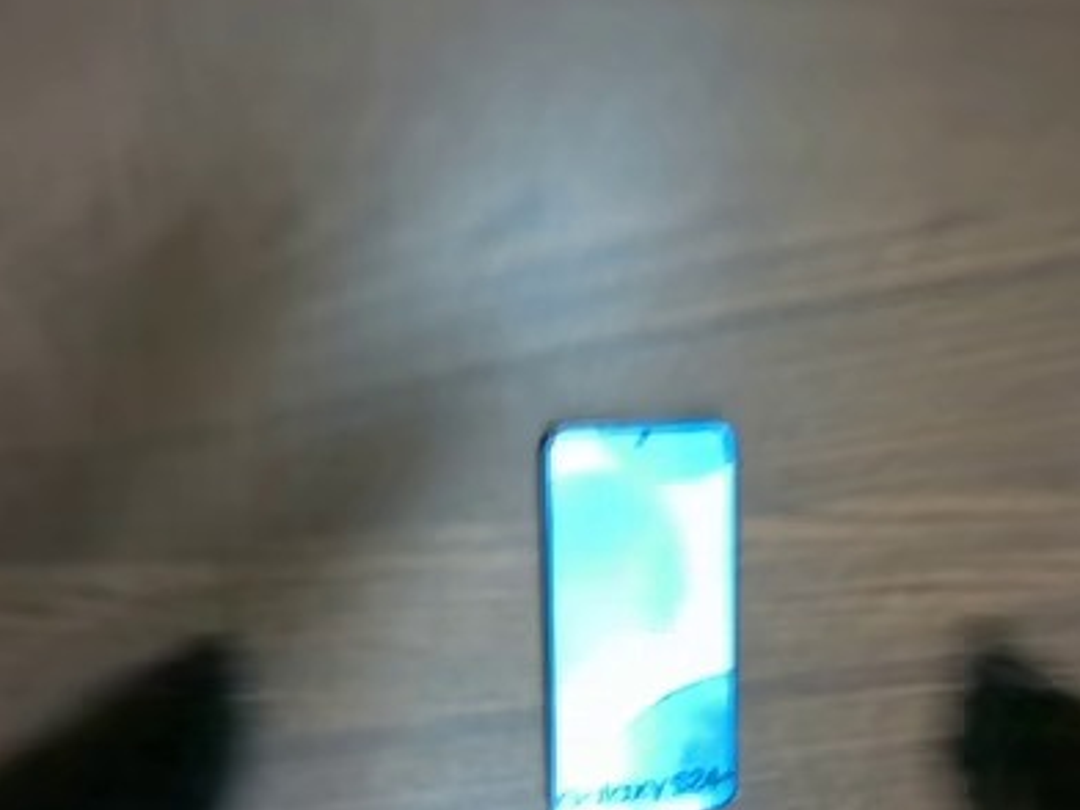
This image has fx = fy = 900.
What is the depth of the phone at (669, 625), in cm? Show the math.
Real size ~ 7.6 cm
Endpoints: (547, 628), (737, 624)
Apparent size = sqrt((737 - 547)**2 + (628 - 624)**2) = 190 px
Depth = focal length * real size / apparent size = 900 * 7.6 / 190 = 36.0 cm
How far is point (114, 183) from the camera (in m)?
0.295
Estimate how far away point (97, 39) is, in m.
0.291
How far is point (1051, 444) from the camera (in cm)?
39.6
